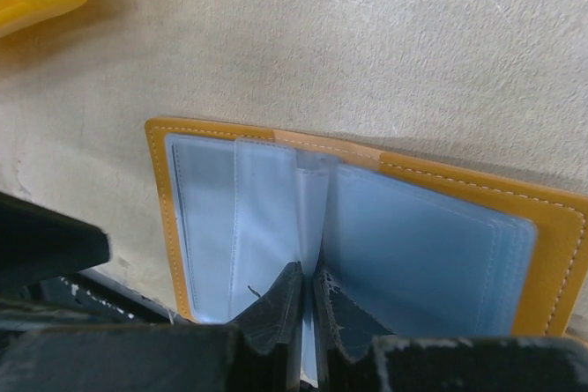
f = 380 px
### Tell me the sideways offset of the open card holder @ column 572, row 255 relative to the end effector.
Right by 70 mm

